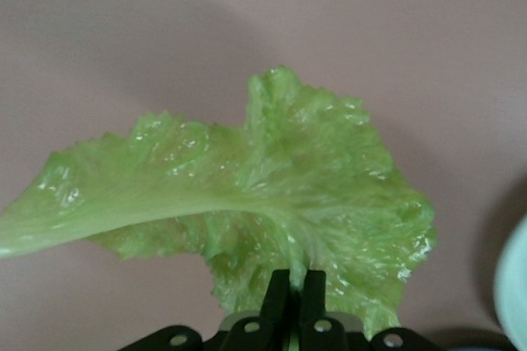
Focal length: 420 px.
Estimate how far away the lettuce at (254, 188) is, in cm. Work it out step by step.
Physical span ≈ 14.3 cm
Edges: (65, 149), (431, 226)
Apparent span = √((431 - 65)² + (226 - 149)²) = 374 px
Depth = focal length · physical span / apparent span = 420 · 14.3 / 374 = 16.1 cm
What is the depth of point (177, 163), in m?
0.151
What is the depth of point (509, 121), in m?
0.327
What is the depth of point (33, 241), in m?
0.141
